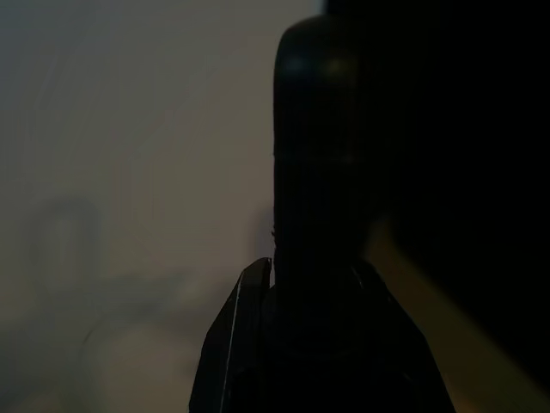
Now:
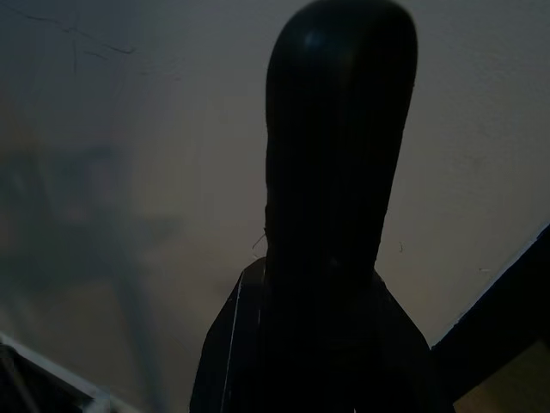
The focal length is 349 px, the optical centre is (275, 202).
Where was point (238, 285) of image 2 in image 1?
on the gripper
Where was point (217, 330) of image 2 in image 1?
on the gripper
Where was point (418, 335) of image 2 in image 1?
on the gripper
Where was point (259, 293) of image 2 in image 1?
on the gripper
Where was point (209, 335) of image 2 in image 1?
on the gripper
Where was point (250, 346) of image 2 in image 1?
on the gripper
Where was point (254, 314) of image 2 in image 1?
on the gripper
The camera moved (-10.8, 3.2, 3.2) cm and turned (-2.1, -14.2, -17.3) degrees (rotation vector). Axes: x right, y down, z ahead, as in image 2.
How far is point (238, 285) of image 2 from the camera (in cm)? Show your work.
Same point in image 1: it moves with the camera, so can't triangulate
Depth by eye ≈ 8.2 cm
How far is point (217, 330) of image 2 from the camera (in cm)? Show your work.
Same point in image 1: it moves with the camera, so can't triangulate
Depth by eye ≈ 7.3 cm
